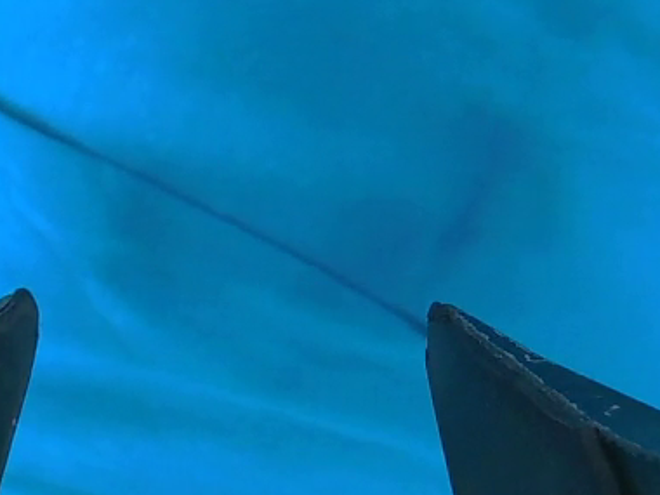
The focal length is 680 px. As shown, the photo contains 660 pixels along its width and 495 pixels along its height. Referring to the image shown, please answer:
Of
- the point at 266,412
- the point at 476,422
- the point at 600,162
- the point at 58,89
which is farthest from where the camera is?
the point at 266,412

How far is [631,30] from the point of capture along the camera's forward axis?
0.587 feet

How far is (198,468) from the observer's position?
22.7 cm

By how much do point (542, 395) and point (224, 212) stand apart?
0.110 metres

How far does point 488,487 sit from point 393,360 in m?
0.103

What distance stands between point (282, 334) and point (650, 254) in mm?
112

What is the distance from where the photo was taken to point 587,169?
0.195 meters

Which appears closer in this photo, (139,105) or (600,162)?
(139,105)

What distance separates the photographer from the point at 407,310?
208mm

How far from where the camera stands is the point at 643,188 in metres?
0.201

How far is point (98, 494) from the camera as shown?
0.744 feet

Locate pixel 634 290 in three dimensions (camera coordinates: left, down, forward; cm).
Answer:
(-9.2, 1.3, 21.7)

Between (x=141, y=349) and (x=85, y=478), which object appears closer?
(x=141, y=349)

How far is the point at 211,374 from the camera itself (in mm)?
209

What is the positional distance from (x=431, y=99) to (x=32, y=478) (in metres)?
0.176

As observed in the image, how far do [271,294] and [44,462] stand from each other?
0.322 ft

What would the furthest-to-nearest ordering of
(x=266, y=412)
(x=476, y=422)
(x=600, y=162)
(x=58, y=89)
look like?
1. (x=266, y=412)
2. (x=600, y=162)
3. (x=58, y=89)
4. (x=476, y=422)

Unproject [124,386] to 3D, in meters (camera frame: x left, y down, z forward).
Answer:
(0.064, 0.043, 0.206)

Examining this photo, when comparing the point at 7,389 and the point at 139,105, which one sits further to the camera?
the point at 139,105

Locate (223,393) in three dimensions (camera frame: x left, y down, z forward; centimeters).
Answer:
(3.4, 4.6, 21.2)

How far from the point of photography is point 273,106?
175 mm

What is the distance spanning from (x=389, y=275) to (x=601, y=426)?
4.68 inches

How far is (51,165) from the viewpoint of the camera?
17.3 cm
